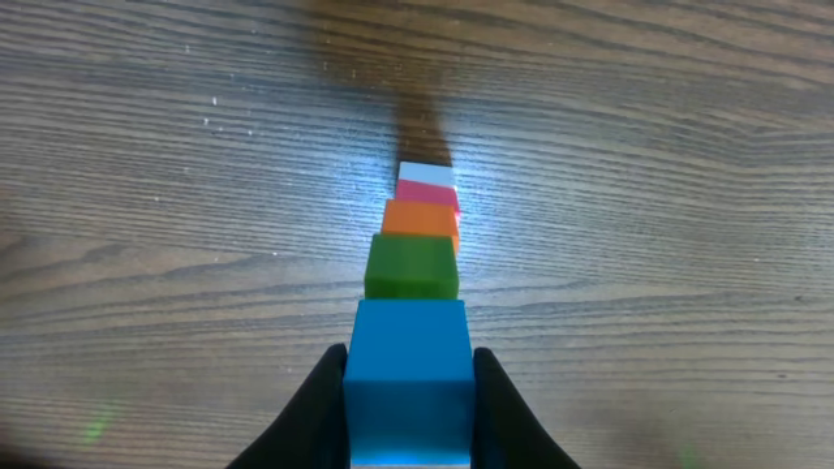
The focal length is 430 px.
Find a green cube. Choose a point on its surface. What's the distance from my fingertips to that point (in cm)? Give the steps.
Where the fingertips would meet: pixel (416, 370), depth: about 9.9 cm
Green cube: pixel (412, 266), depth: about 12.2 cm
Ahead = object depth - fingertip depth = 12.2 - 9.9 = 2.3 cm
Right of the fingertips: about -0.1 cm
Down from the fingertips: about -2.3 cm
Distance = sqrt(ahead^2 + right^2 + down^2) = sqrt(2.3^2 + (-0.1)^2 + (-2.3)^2) = 3.3 cm
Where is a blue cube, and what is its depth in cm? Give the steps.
Location: (409, 375)
Edges: (344, 382), (473, 382)
Apparent span = 473 - 344 = 129 px
Actual span: about 2.5 cm
Depth = focal length * actual span / apparent span = 430 * 2.5 / 129 = 8.3 cm
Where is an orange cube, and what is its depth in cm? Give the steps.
Location: (421, 219)
Edges: (384, 211), (457, 230)
Apparent span = sqrt((457 - 384)^2 + (230 - 211)^2) = 75 px
Actual span: about 2.6 cm
Depth = focal length * actual span / apparent span = 430 * 2.6 / 75 = 14.9 cm
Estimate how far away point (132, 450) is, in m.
0.301
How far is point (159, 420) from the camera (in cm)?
28.7
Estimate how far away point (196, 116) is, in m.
0.198
